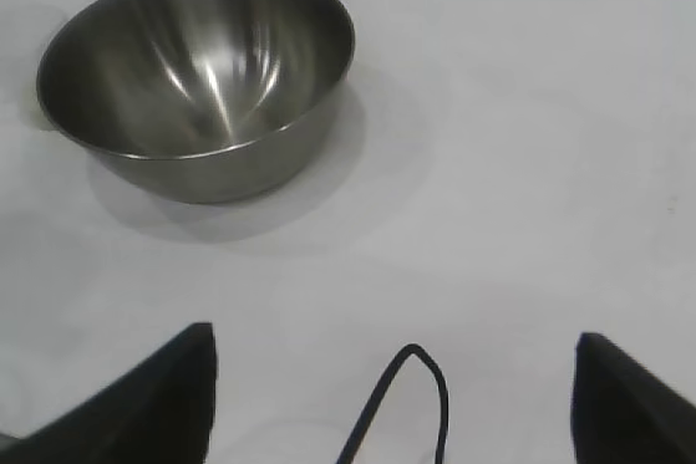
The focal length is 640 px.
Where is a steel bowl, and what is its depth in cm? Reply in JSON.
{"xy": [197, 77], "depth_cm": 52.4}
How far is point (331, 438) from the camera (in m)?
0.353
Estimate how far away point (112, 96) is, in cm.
47.9
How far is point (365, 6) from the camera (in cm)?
63.7
